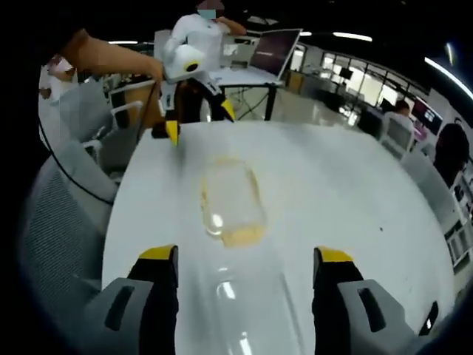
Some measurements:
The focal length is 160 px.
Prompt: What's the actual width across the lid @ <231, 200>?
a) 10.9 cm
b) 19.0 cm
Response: a

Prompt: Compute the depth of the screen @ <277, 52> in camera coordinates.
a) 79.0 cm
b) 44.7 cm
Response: b

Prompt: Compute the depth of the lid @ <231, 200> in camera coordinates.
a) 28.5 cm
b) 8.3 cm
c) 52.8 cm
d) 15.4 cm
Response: a

